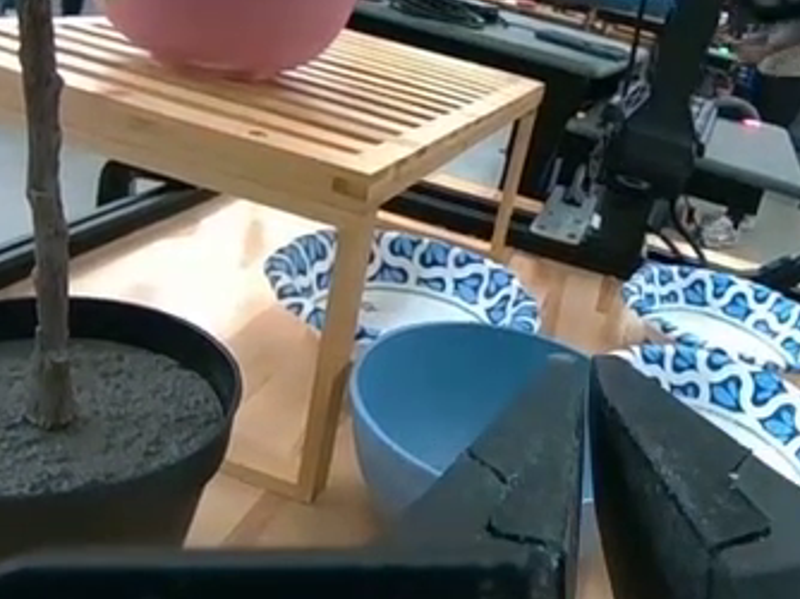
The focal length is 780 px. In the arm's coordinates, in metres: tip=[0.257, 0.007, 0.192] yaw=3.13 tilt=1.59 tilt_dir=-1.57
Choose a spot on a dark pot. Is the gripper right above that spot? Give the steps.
Dark pot: pixel (15, 439)
Where the gripper would land: below the picture
Error right in the picture ≈ -0.145 m
Error up in the picture ≈ 0.114 m
Picture right, in the arm's axes = (cos(yaw), sin(yaw)) = (cos(3.13), sin(3.13)) = (-1.000, 0.012)
Picture up, in the arm's axes = (-sin(yaw), cos(yaw)) = (-0.012, -1.000)
Move = error right · picture right + error up · picture up = -0.145 · (-1.000, 0.012) + 0.114 · (-0.012, -1.000) = (0.144, -0.116) m
Target = tip + move = (0.257, 0.007) + (0.144, -0.116) = (0.401, -0.109) m
Distance to move = √(0.144² + (-0.116)²) = 0.185 m
Lined up (within 0.02 m)? 0.185 ≥ 0.02, so no
